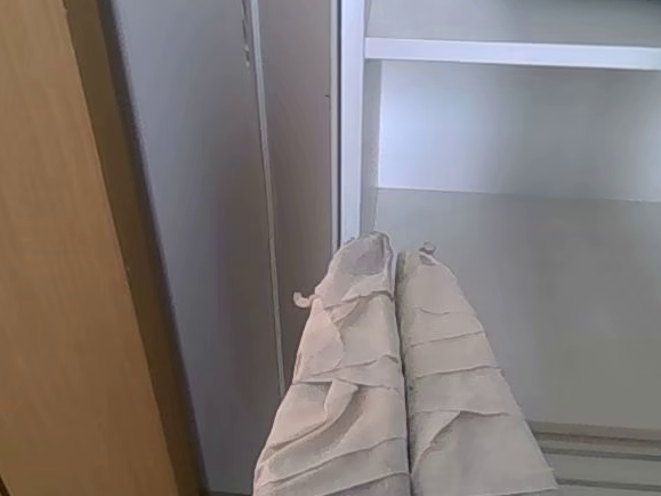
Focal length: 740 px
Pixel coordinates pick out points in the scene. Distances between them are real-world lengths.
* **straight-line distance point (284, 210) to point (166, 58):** 0.143 metres.
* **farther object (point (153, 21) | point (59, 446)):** Point (59, 446).
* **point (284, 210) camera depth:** 0.573 metres.
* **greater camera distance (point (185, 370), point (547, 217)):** Point (547, 217).
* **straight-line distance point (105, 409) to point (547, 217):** 0.738 metres.
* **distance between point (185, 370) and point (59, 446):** 0.132 metres.
